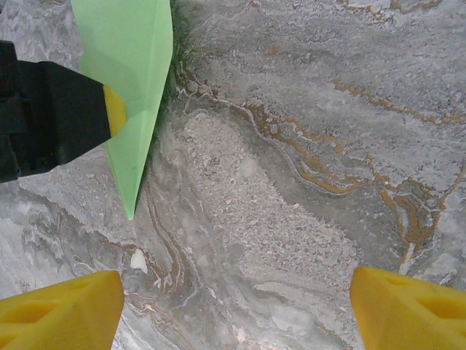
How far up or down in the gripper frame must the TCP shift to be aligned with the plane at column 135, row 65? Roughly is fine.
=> 0.05 m up.
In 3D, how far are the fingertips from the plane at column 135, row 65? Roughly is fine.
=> Approximately 0.21 m.
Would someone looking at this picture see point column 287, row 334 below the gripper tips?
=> Yes.
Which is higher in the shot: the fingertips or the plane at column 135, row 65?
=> The plane at column 135, row 65.
